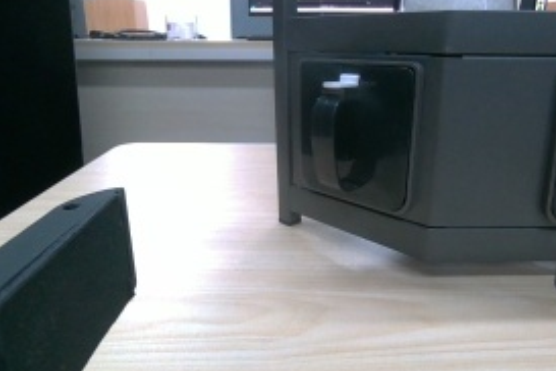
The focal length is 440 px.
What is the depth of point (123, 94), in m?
1.648
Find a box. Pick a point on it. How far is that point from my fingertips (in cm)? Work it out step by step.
Where the fingertips would meet: pixel (337, 203), depth ≈ 11.4 cm
Box: pixel (499, 133), depth ≈ 25.4 cm
Forward = object depth - fingertip depth = 25.4 - 11.4 = 14.0 cm
Right of the fingertips ≈ 10.6 cm
Down from the fingertips ≈ -3.1 cm
Distance = √(forward² + right² + down²) = √(14.0² + 10.6² + (-3.1)²) = 17.8 cm
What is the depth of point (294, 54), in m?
0.323
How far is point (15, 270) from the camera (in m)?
0.066
